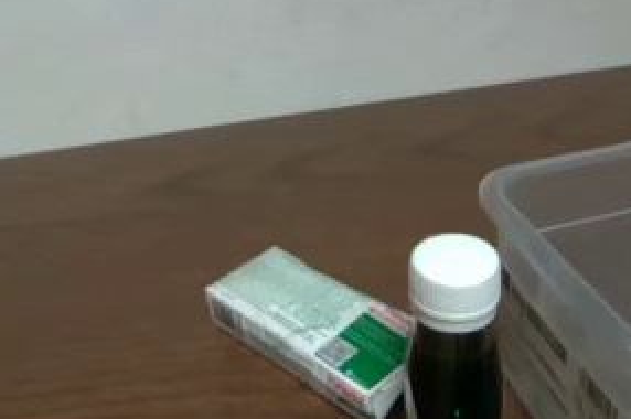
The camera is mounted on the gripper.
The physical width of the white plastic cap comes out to 28mm.
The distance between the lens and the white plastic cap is 228mm.
